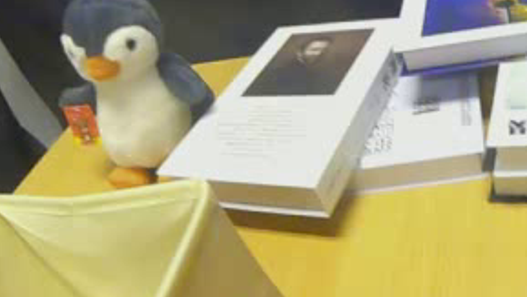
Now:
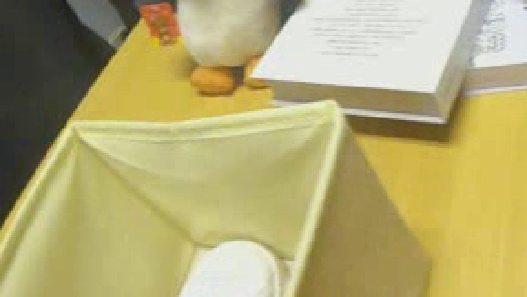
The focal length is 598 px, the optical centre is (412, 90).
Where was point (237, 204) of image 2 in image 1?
[136, 281]
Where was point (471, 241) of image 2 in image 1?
out of view
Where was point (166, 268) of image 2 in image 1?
out of view
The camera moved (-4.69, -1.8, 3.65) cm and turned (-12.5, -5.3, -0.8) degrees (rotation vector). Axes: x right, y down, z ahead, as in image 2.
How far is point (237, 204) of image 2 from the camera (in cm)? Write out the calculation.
Match in image 1: (136, 281)
Lens distortion: too large to triangulate
Depth: about 35.5 cm
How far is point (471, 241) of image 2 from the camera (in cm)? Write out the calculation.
Match in image 1: out of view, so can't triangulate
Depth: about 39.6 cm
